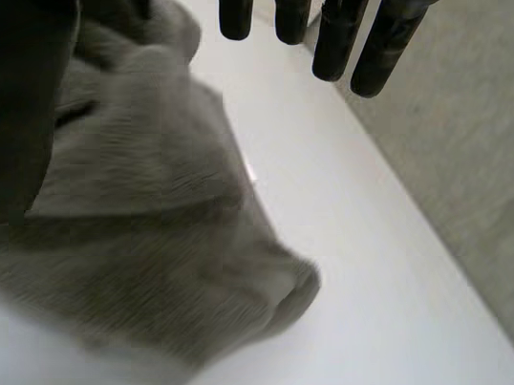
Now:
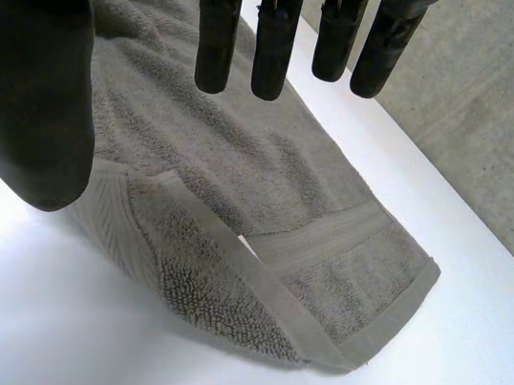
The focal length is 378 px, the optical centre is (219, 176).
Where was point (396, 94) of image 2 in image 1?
[424, 180]
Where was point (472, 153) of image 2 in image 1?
[503, 260]
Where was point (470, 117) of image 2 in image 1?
[504, 219]
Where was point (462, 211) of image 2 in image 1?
[487, 327]
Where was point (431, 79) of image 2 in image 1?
[463, 171]
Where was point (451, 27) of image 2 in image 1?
[490, 119]
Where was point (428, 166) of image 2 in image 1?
[451, 267]
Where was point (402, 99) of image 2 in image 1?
[429, 187]
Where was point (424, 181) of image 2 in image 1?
[444, 286]
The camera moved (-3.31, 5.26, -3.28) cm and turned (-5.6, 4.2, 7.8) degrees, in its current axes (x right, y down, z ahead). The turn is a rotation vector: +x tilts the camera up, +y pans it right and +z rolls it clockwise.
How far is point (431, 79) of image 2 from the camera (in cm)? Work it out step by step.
In image 1: (463, 171)
Lens distortion: small
Without the rotation = (463, 171) rotated by (5.6, -4.2, -7.8) degrees = (422, 105)
Disparity in y = 105 - 79 = 26 px
Pixels from centre = 105 - 176 = -71 px
Depth = (focal length × move down - pixels from centre × move ahead) / disparity = (378 × 5.26 - (-71) × (-3.28)) / 26 = (1988.28 - 232.88) / 26 = 1755.4 / 26 = 67.5 cm
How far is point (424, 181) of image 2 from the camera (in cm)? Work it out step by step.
In image 1: (444, 286)
Lens distortion: small
Without the rotation = (444, 286) rotated by (5.6, -4.2, -7.8) degrees = (414, 216)
Disparity in y = 216 - 181 = 35 px
Pixels from centre = 216 - 176 = 40 px
Depth = (focal length × move down - pixels from centre × move ahead) / disparity = (378 × 5.26 - 40 × (-3.28)) / 35 = (1988.28 - (-131.2)) / 35 = 2119.48 / 35 = 60.6 cm
